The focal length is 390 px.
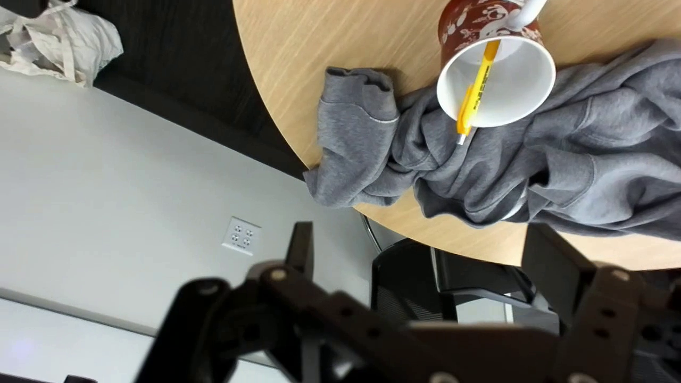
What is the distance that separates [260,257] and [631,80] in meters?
1.282

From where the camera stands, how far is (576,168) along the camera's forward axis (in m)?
0.379

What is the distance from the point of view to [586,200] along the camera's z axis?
1.382 feet

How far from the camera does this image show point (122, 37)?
132.8cm

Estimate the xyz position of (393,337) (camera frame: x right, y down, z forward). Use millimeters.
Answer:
(11, 31, 83)

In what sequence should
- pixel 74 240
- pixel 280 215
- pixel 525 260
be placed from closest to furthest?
pixel 525 260 < pixel 74 240 < pixel 280 215

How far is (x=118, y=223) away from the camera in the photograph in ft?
4.054

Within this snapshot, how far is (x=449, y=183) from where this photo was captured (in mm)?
476

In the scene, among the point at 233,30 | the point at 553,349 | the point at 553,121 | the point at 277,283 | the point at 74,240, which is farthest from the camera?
the point at 233,30

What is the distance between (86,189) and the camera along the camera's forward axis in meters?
1.231

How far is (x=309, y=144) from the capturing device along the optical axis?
0.548 metres

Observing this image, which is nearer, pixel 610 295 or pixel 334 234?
pixel 610 295

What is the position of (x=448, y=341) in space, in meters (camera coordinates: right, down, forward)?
(0.024, 0.035, 0.090)

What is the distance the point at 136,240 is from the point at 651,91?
51.79 inches

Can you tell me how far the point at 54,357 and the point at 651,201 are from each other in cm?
132.1

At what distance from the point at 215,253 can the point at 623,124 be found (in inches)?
49.39

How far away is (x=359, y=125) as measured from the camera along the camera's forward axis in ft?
1.572

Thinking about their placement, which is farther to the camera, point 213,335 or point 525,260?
point 525,260

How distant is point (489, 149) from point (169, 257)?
1157 mm

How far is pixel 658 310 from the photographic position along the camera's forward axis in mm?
111

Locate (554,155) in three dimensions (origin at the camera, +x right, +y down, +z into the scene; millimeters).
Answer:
(205, -36, 379)

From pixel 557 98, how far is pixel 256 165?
1387mm

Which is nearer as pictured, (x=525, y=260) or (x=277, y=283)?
(x=277, y=283)
